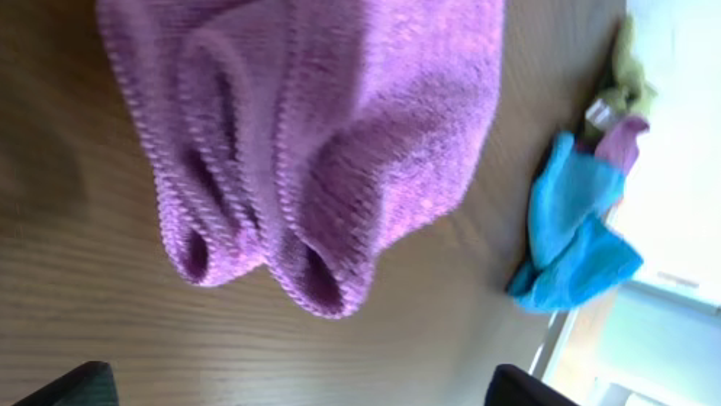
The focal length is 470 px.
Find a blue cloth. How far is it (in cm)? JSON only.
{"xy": [581, 261], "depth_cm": 55.4}
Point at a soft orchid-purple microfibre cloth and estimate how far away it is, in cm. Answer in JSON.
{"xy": [155, 5], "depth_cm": 10.2}
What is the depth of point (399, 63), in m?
0.146
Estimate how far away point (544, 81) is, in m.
0.422
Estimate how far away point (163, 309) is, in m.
0.161
